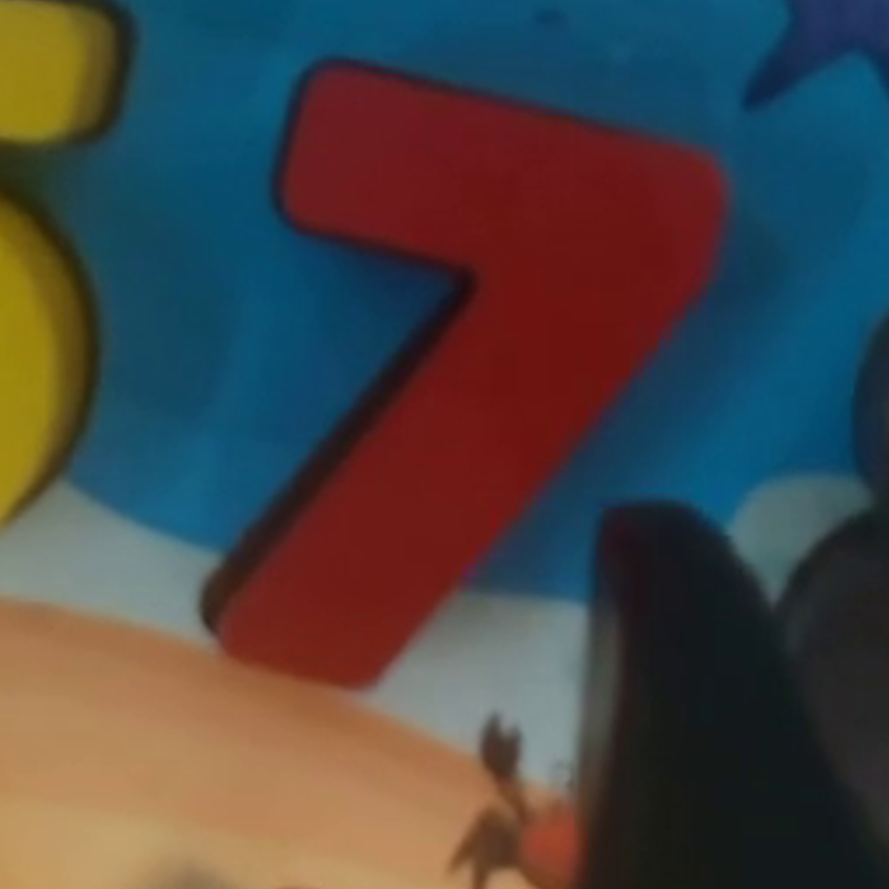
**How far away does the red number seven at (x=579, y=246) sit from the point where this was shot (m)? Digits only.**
0.128

